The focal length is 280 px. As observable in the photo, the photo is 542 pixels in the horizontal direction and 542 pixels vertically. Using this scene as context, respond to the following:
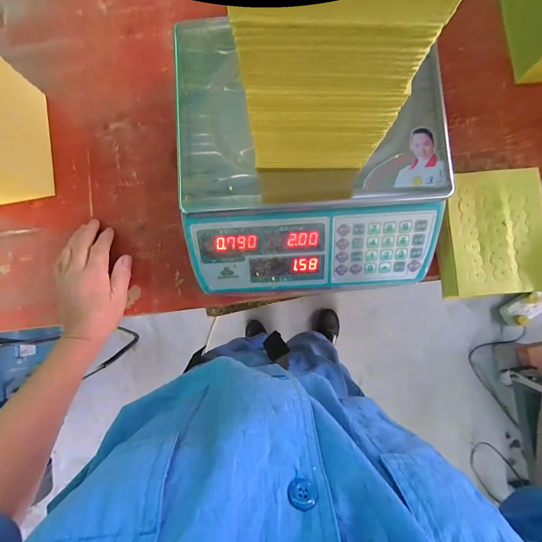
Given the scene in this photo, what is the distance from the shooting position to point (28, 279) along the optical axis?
41.5cm

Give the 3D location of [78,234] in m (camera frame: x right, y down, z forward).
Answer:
(-0.273, -0.052, 0.398)

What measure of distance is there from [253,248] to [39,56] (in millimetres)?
460

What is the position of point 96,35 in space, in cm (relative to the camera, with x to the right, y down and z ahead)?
(-27.1, -36.4, 43.6)

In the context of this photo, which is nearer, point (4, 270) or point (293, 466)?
point (293, 466)

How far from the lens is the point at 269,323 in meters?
1.27

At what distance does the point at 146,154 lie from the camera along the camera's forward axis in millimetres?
422

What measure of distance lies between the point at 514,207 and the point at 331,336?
0.92 m

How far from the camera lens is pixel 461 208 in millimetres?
365

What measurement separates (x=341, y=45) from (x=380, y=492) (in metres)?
0.26

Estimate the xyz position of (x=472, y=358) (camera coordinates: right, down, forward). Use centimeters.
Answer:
(86.3, 37.5, 120.4)

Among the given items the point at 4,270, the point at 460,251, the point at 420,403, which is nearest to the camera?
the point at 460,251

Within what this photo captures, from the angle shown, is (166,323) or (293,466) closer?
(293,466)

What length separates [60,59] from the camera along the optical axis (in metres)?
0.43

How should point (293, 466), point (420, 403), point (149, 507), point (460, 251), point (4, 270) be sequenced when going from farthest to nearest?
1. point (420, 403)
2. point (4, 270)
3. point (460, 251)
4. point (293, 466)
5. point (149, 507)

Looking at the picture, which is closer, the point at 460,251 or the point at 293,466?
the point at 293,466

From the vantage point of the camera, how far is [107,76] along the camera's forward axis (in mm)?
429

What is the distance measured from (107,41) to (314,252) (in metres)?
0.46

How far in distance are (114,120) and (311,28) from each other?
385 millimetres

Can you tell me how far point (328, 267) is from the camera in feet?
1.15

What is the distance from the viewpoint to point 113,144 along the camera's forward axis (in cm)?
42.1

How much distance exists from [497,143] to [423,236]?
213mm

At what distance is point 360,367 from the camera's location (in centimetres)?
127.8
